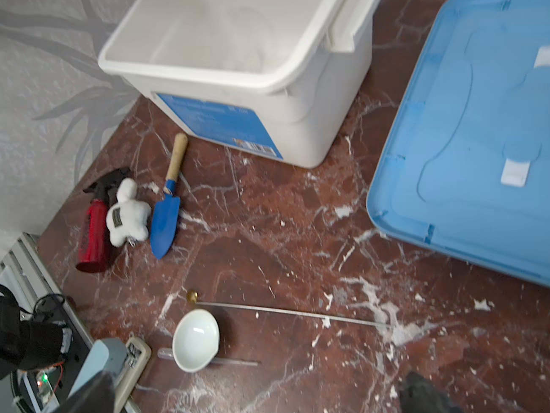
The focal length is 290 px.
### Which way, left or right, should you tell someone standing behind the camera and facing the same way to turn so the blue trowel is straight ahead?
left

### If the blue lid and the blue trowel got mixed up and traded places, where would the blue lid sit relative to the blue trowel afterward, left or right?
left

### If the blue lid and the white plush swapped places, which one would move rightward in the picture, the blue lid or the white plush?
the white plush

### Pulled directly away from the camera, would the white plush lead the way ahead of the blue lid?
yes

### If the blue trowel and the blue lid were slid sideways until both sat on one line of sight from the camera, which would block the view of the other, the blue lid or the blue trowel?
the blue lid

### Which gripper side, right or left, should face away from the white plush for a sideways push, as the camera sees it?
right

